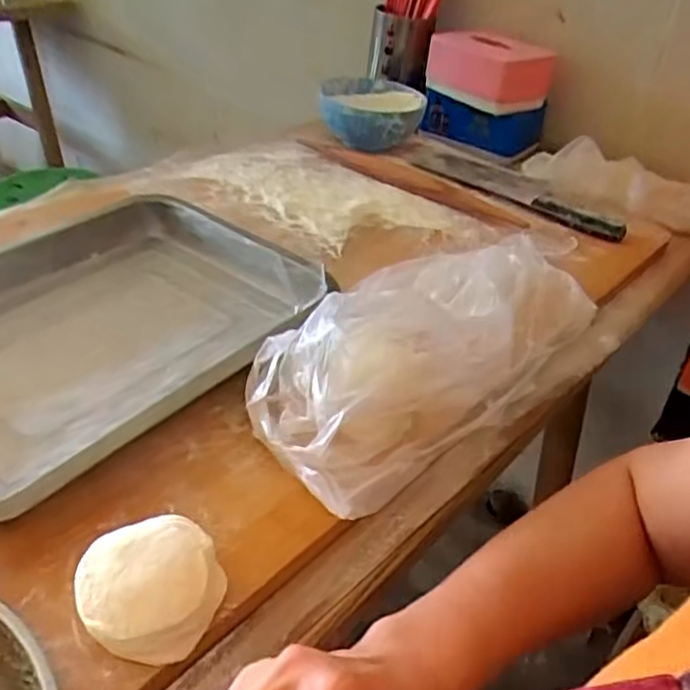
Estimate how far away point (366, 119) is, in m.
0.878
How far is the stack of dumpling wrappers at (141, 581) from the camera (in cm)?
34.5
